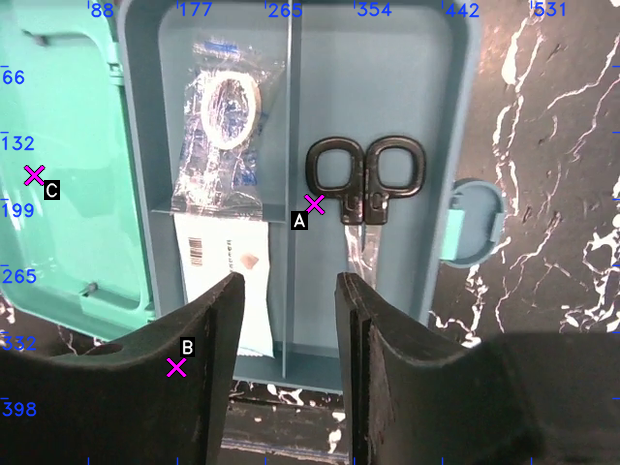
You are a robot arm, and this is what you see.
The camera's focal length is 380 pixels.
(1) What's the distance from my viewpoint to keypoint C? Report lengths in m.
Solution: 0.262 m
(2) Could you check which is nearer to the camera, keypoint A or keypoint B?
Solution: keypoint B
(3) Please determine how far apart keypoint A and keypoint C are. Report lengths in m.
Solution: 0.201 m
